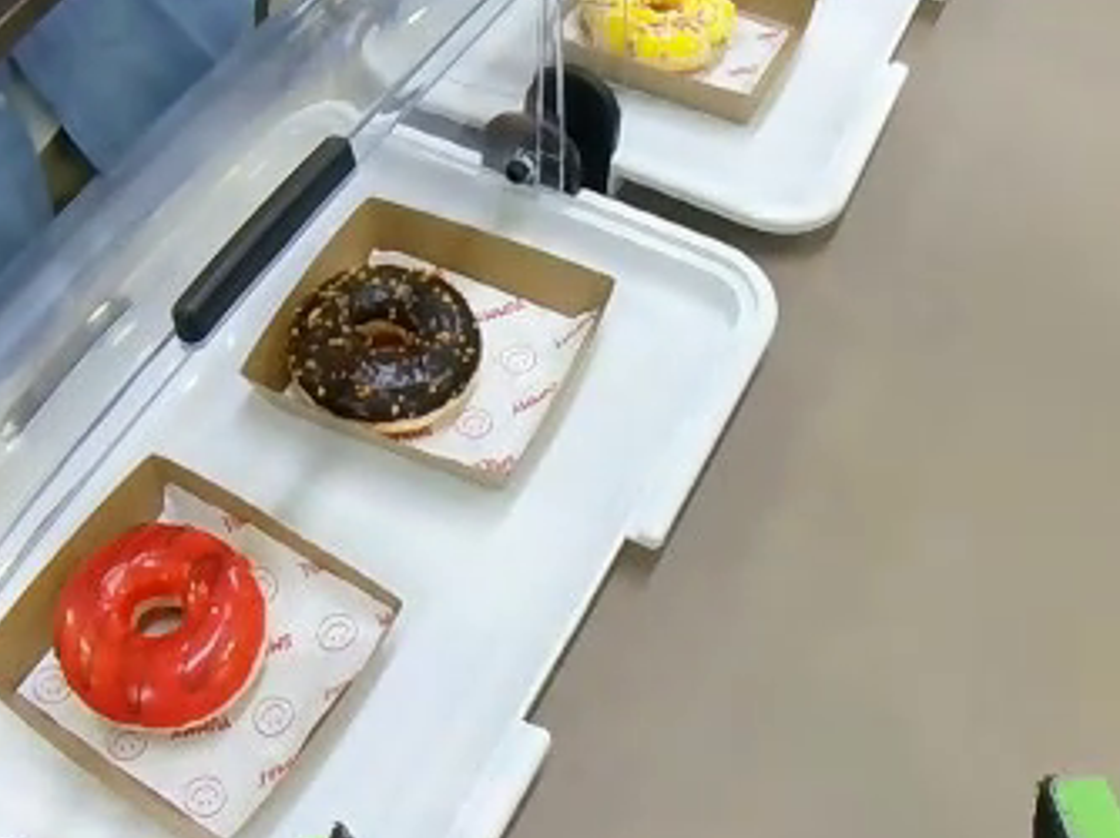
Question: Who's closer to the camera, the chocolate donut located at [383, 340] or the yellow donut located at [655, 15]? Tell me briefly.
Answer: The nearer one is the chocolate donut.

Question: Would a ruler show the chocolate donut located at [383, 340] as wider than 13cm?
Answer: No.

Question: Compute the norm of the vector from the yellow donut located at [655, 15] to the red donut located at [162, 618]. Answer in cm. Tell me briefly.
Answer: Close to 46.7cm.

Question: How far from the camera would you say the red donut located at [162, 618] is? Answer in cm. Tell me briefly.
Answer: It's roughly 50.1cm from the lens.

